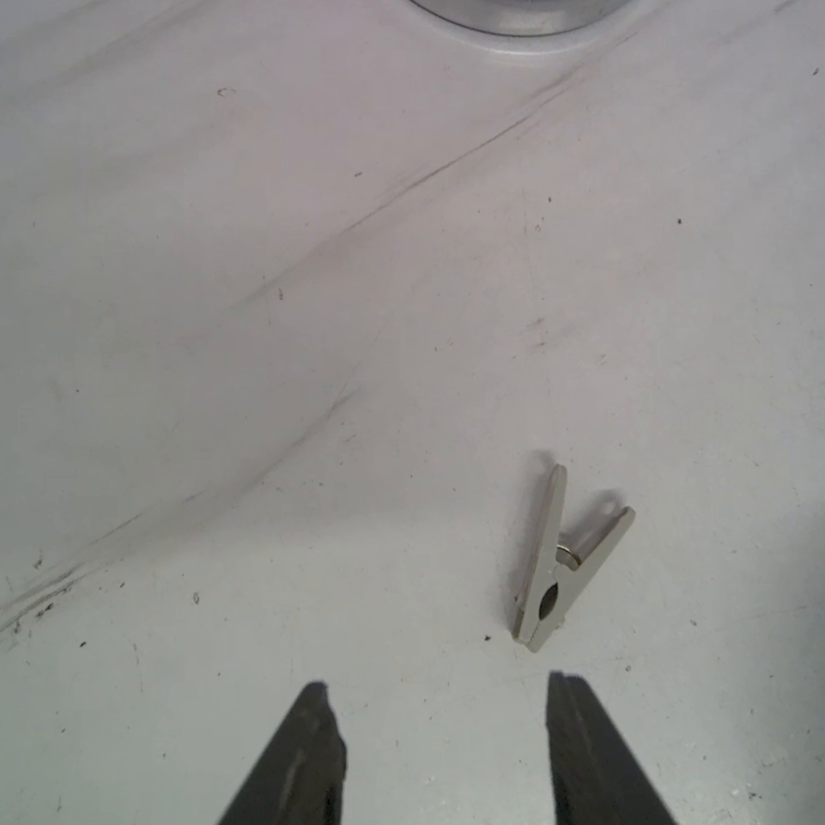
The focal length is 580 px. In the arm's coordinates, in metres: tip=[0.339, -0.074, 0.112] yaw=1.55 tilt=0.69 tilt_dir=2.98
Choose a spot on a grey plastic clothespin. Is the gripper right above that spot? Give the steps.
Grey plastic clothespin: at (561, 568)
Spot straight below the gripper: (390, 602)
Error right in the image ≈ 0.056 m
Error up in the image ≈ 0.010 m
Image right, in the arm's axes = (cos(yaw), sin(yaw)) = (cos(1.55), sin(1.55)) = (0.021, 1.000)
Image up, in the arm's axes = (-sin(yaw), cos(yaw)) = (-1.000, 0.021)
Move = error right × image right + error up × image up = 0.056 × (0.021, 1.000) + 0.010 × (-1.000, 0.021) = (-0.009, 0.056) m
Target = tip + move = (0.339, -0.074) + (-0.009, 0.056) = (0.330, -0.018) m
Length of the move = √((-0.009)² + 0.056²) = 0.057 m
Lined up (within 0.02 m)? 0.057 ≥ 0.02, so no
